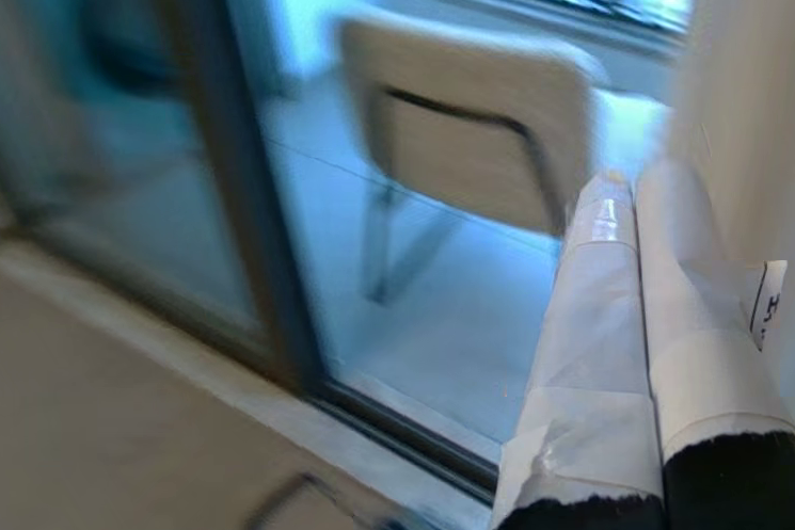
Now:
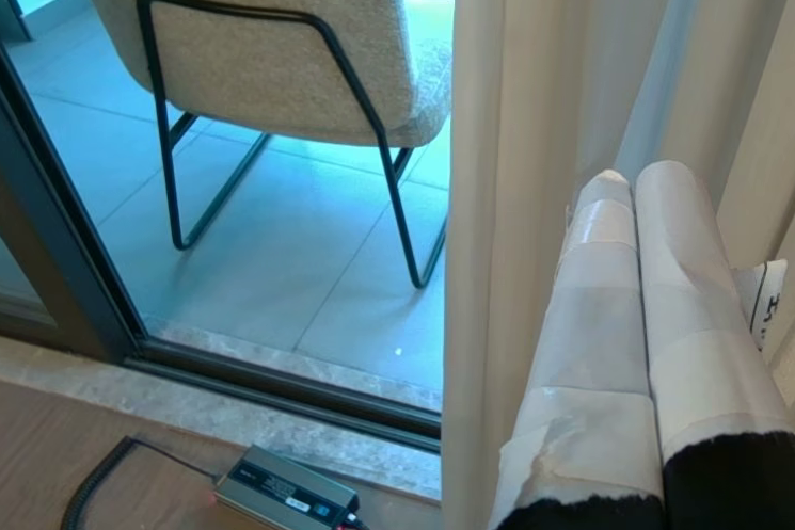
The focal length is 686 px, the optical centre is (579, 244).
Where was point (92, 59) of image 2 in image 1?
[336, 121]
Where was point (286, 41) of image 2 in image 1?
[492, 140]
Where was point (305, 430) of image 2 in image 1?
[449, 498]
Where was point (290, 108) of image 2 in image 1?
[487, 196]
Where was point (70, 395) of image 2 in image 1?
[266, 422]
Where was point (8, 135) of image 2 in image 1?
[262, 203]
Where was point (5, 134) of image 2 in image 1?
[261, 202]
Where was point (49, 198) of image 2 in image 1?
[282, 255]
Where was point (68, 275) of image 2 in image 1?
[284, 321]
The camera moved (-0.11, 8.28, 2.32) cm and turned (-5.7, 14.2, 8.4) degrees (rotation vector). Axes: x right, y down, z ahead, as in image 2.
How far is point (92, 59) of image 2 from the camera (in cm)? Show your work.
Same point in image 1: (336, 121)
Lens distortion: too large to triangulate
Depth: about 213.6 cm
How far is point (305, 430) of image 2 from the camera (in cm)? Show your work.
Same point in image 1: (449, 498)
Lens distortion: small
Corrected for the turn = (449, 498) rotated by (5.7, -14.2, -8.4) degrees = (305, 468)
Parallax in y = 468 - 430 = 38 px
Pixels from centre = 468 - 244 = 224 px
Depth = (focal length * move down - pixels from centre * move ahead) / parallax = (686 * 8.28 - 224 * 2.32) / 38 = (5680.08 - 519.68) / 38 = 5160.4 / 38 = 135.8 cm
